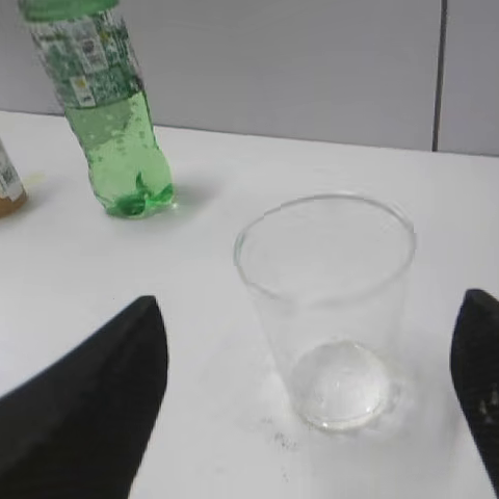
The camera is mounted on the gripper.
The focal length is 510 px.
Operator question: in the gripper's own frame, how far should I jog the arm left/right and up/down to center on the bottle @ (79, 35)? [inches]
It's 5.5 in to the left and 2.0 in up.
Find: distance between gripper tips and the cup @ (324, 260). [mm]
Around 143 mm, I'd say.
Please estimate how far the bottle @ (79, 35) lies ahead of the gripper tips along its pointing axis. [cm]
24.6 cm forward.
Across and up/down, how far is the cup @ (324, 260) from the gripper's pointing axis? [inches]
To center the cup @ (324, 260) on the tool axis, the gripper moves 0.4 in to the right and 2.0 in down.
